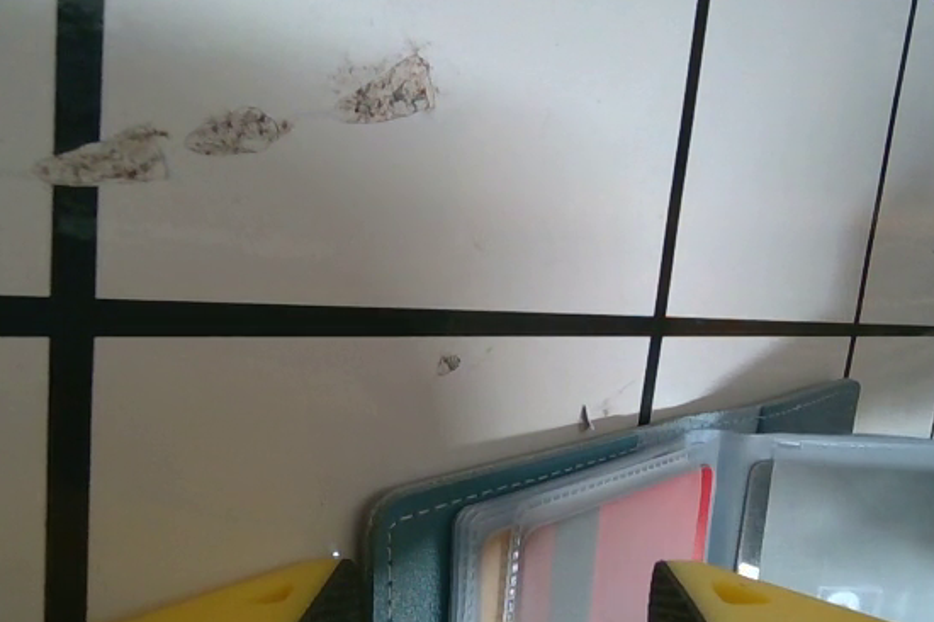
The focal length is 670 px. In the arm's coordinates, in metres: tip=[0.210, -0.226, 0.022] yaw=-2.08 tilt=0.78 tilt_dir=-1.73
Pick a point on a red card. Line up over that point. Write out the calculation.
Red card: pixel (634, 616)
Where the gripper would land: (468, 568)
Offset right in the image: about 0.038 m
Offset up in the image: about -0.025 m
Image right, in the arm's axes = (cos(yaw), sin(yaw)) = (cos(-2.08), sin(-2.08)) = (-0.487, -0.873)
Image up, in the arm's axes = (-sin(yaw), cos(yaw)) = (0.873, -0.487)
Move = offset right * image right + offset up * image up = 0.038 * (-0.487, -0.873) + (-0.025) * (0.873, -0.487) = (-0.040, -0.021) m
Goal = tip + move = (0.210, -0.226) + (-0.040, -0.021) = (0.170, -0.247) m
Length of the move = sqrt((-0.040)^2 + (-0.021)^2) = 0.045 m
Already lined up (within 0.02 m)? 0.045 >= 0.02, so no
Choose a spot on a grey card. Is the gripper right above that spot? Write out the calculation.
Grey card: pixel (863, 529)
Where the gripper would land: (468, 568)
Offset right in the image: about 0.078 m
Offset up in the image: about -0.011 m (as if seen from straight overhead; perspective puts the point's pixel above the landing spot)
Image right, in the arm's axes = (cos(yaw), sin(yaw)) = (cos(-2.08), sin(-2.08)) = (-0.487, -0.873)
Image up, in the arm's axes = (-sin(yaw), cos(yaw)) = (0.873, -0.487)
Move = offset right * image right + offset up * image up = 0.078 * (-0.487, -0.873) + (-0.011) * (0.873, -0.487) = (-0.048, -0.063) m
Goal = tip + move = (0.210, -0.226) + (-0.048, -0.063) = (0.162, -0.289) m
Length of the move = sqrt((-0.048)^2 + (-0.063)^2) = 0.079 m
Lined up (within 0.02 m)? 0.079 >= 0.02, so no
